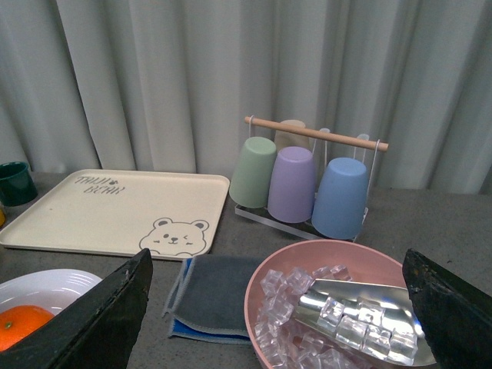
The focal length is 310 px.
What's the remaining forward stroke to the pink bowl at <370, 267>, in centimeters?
Around 20.3 cm forward.
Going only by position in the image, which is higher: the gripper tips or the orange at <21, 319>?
The gripper tips are higher in the image.
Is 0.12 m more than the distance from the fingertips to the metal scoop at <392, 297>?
no
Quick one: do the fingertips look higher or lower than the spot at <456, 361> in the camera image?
The fingertips are higher in the camera image.
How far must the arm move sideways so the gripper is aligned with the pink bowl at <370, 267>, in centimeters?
About 14.5 cm right.
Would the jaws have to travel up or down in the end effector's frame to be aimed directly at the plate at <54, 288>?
In the gripper's own frame, pointing straight at the plate at <54, 288> requires the gripper to move down.
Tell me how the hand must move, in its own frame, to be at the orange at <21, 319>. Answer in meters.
Go 0.261 m left, 0.228 m down and 0.144 m forward.
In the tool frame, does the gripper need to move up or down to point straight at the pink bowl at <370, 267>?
It's down in the gripper's frame.
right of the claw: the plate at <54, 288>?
no
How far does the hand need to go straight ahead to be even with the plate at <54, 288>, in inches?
8.5 in.
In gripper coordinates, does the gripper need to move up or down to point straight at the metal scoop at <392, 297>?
You'd move down.
